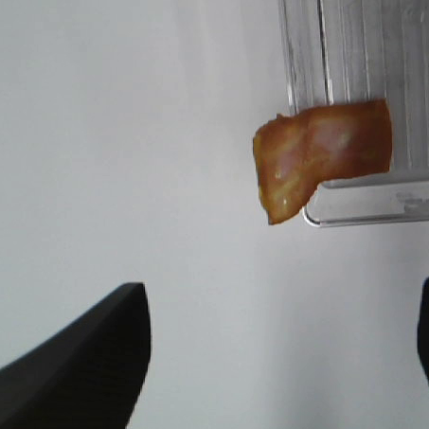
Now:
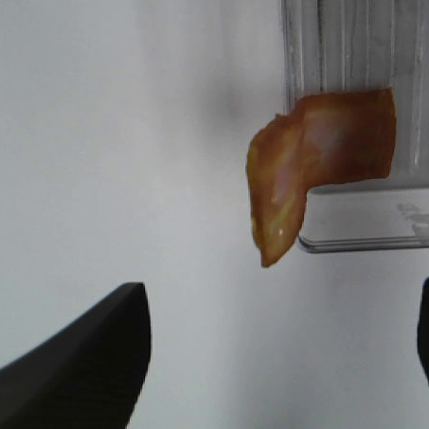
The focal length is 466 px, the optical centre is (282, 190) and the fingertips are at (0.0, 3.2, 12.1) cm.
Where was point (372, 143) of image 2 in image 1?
[372, 143]
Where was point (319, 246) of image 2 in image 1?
[325, 223]
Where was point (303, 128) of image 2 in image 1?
[309, 130]
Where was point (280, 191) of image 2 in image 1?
[283, 171]
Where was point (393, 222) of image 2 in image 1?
[390, 205]
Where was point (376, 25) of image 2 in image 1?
[369, 50]
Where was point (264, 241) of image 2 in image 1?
[270, 204]
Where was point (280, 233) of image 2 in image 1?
[284, 202]
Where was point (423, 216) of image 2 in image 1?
[416, 200]
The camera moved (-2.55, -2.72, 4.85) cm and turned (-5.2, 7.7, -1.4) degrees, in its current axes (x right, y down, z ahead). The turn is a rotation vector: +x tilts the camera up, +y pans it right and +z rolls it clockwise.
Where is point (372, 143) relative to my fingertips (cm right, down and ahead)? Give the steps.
In image 1: (372, 143)
Lens distortion: small
Without the rotation = (372, 143) rotated by (5.2, -7.7, 1.4) degrees = (311, 102)
Disparity in x = 311 - 372 = -61 px
Pixels from centre = 311 - 282 = 29 px
Depth = (focal length * move right - pixels from centre * move ahead) / disparity = (466 * (-2.55) - 29 * 4.85) / (-61) = (-1188.3 - 140.65) / (-61) = -1328.95 / (-61) = 21.8 cm
Right of the camera = (x - centre x) * depth / focal length = (372 - 282) * 21.8 / 466 = 4.2 cm
Down from the camera = (y - centre y) * depth / focal length = (143 - 190) * 21.8 / 466 = -2.2 cm
Offset = (right, down, depth) - fingertips = (4.2, -2.2, 21.8) - (0.0, 3.2, 12.1) = (4.2, -5.4, 9.7) cm
Is that point where the fingertips would close? no
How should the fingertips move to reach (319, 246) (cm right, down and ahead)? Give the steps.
In image 1: (325, 223)
Lens distortion: small
Without the rotation = (325, 223) rotated by (5.2, -7.7, 1.4) degrees = (262, 181)
Disparity in y = 181 - 246 = -65 px
Pixels from centre = 181 - 190 = -9 px
Depth = (focal length * move down - pixels from centre * move ahead) / disparity = (466 * (-2.72) - (-9) * 4.85) / (-65) = (-1267.52 - (-43.65)) / (-65) = -1223.87 / (-65) = 18.8 cm
Right of the camera = (x - centre x) * depth / focal length = (319 - 282) * 18.8 / 466 = 1.5 cm
Down from the camera = (y - centre y) * depth / focal length = (246 - 190) * 18.8 / 466 = 2.3 cm
Offset = (right, down, depth) - fingertips = (1.5, 2.3, 18.8) - (0.0, 3.2, 12.1) = (1.5, -0.9, 6.7) cm
Is that point where the fingertips would close? no
